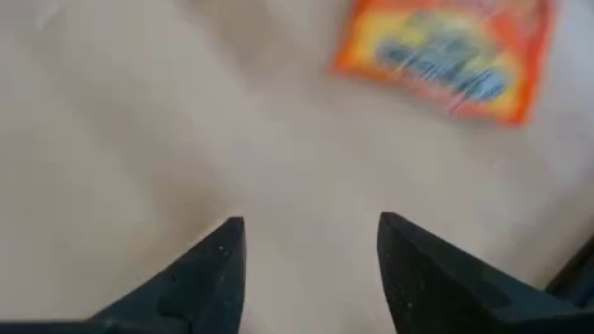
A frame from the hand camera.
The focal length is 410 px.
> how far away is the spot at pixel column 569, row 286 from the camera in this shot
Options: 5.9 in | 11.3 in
11.3 in
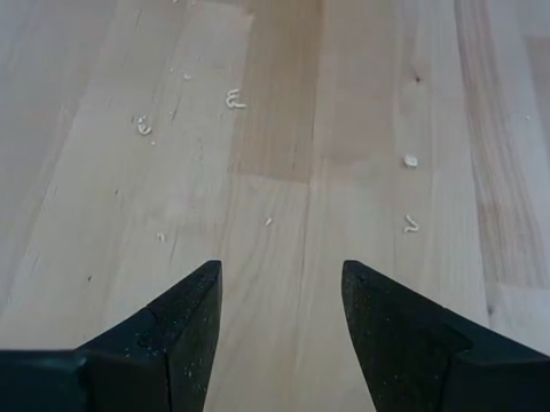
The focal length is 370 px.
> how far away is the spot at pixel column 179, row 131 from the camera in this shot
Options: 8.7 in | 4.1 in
8.7 in
